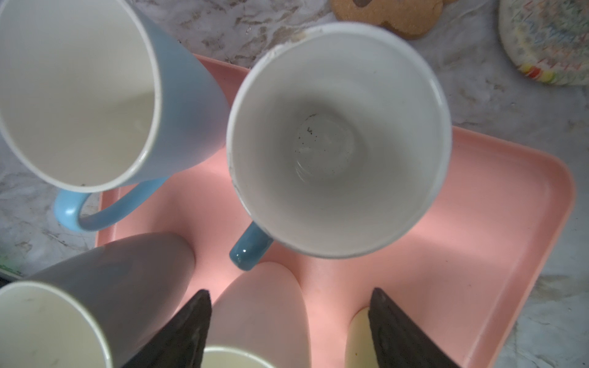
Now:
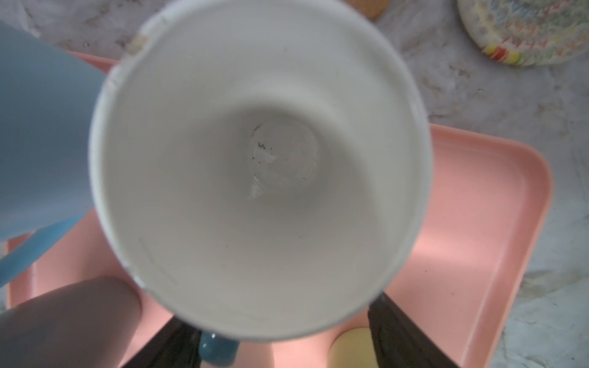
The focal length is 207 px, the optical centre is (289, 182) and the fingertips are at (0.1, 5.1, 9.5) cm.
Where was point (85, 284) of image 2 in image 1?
[153, 235]
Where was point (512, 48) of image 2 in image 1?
[546, 68]
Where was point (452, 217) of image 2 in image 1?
[475, 215]
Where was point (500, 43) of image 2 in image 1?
[535, 63]
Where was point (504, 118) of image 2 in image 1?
[534, 130]
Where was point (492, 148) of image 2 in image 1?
[519, 156]
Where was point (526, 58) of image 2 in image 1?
[559, 78]
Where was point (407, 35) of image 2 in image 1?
[449, 51]
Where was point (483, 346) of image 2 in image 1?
[493, 337]
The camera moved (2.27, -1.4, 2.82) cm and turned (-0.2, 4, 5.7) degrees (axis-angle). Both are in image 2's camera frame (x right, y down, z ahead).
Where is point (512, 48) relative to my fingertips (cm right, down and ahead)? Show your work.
Match in image 1: (546, 68)
Lens distortion: small, but non-square pixels can throw off triangulation
Depth by eye: about 13.2 cm
Right of the camera: about 14.2 cm
Down from the camera: about -8.0 cm
Offset = (right, down, depth) - fingertips = (14.2, -8.0, 13.2) - (0.1, 5.1, 9.5) = (14.1, -13.1, 3.7) cm
Is that point where the fingertips would close? no
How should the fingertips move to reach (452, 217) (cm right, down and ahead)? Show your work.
Match in image 1: (475, 215)
Lens distortion: small
With the camera's turn undone = (475, 215) rotated by (0.2, -4, -5.7) degrees = (452, 196)
Parallax in y = 196 - 217 = -21 px
Pixels from centre = 196 - 182 = 14 px
Depth = (focal length * move down - pixels from centre * move ahead) / parallax = (207 * (-1.4) - 14 * 2.82) / (-21) = (-289.8 - 39.48) / (-21) = -329.28 / (-21) = 15.7 cm
Right of the camera: about 12.4 cm
Down from the camera: about 2.5 cm
Offset = (right, down, depth) - fingertips = (12.4, 2.5, 15.7) - (0.1, 5.1, 9.5) = (12.3, -2.6, 6.2) cm
Is that point where the fingertips would close? no
